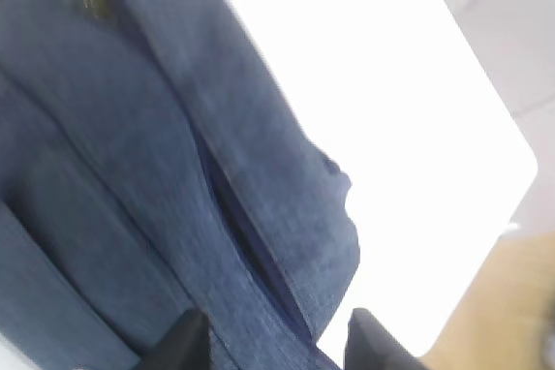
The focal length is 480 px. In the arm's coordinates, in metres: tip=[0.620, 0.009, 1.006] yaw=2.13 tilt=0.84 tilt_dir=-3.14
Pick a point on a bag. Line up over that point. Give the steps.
Bag: pixel (201, 194)
Spot straight below the gripper: (84, 359)
Offset right in the image ~ 0.000 m
Offset up in the image ~ 0.059 m
Image right, in the arm's axes = (cos(yaw), sin(yaw)) = (cos(2.13), sin(2.13)) = (-0.531, 0.848)
Image up, in the arm's axes = (-sin(yaw), cos(yaw)) = (-0.848, -0.531)
Move = offset right * image right + offset up * image up = 0.000 * (-0.531, 0.848) + 0.059 * (-0.848, -0.531) = (-0.050, -0.031) m
Goal = tip + move = (0.620, 0.009) + (-0.050, -0.031) = (0.570, -0.022) m
Length of the move = sqrt((-0.050)**2 + (-0.031)**2) = 0.059 m
Lined up to begin with (within 0.02 m)? 0.059 >= 0.02, so no
